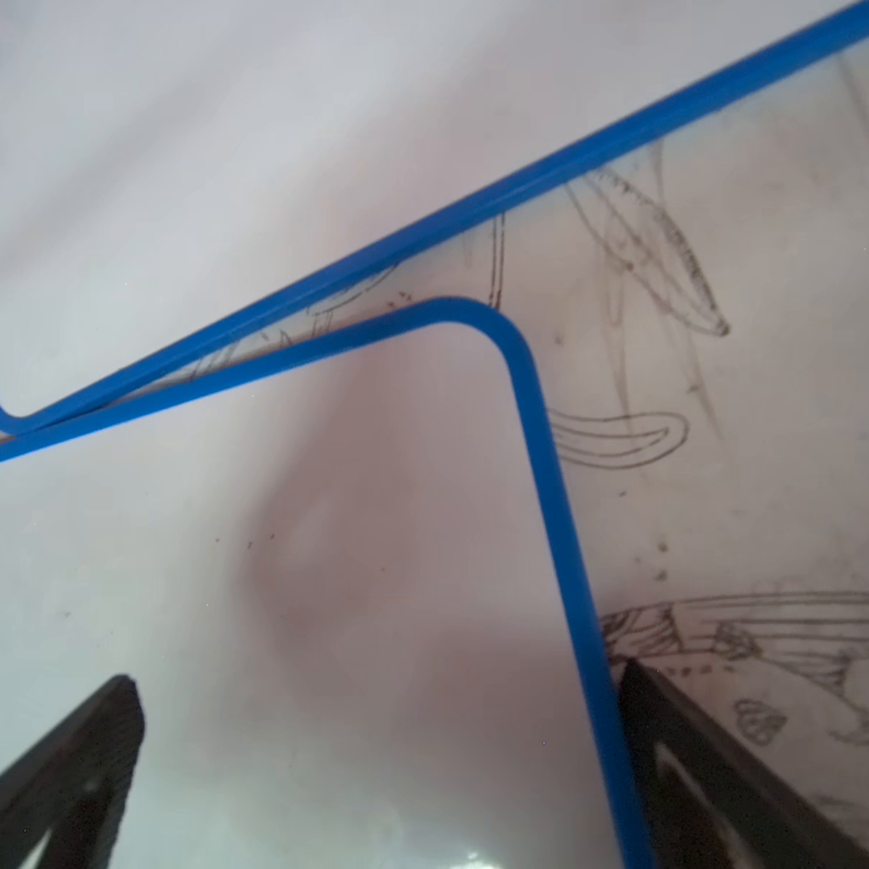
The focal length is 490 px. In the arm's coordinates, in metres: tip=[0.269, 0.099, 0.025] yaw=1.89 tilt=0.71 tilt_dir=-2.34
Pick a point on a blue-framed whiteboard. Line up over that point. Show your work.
Blue-framed whiteboard: pixel (210, 158)
Where the gripper would land: (412, 675)
Gap right in the picture ≈ -0.064 m
Gap up in the picture ≈ 0.135 m
Picture right, in the arm's axes = (cos(yaw), sin(yaw)) = (cos(1.89), sin(1.89)) = (-0.314, 0.949)
Picture up, in the arm's axes = (-sin(yaw), cos(yaw)) = (-0.949, -0.314)
Move = gap right * picture right + gap up * picture up = -0.064 * (-0.314, 0.949) + 0.135 * (-0.949, -0.314) = (-0.108, -0.103) m
Target = tip + move = (0.269, 0.099) + (-0.108, -0.103) = (0.161, -0.004) m
Distance to move = sqrt((-0.108)^2 + (-0.103)^2) = 0.149 m
Already lined up (within 0.02 m)? 0.149 >= 0.02, so no
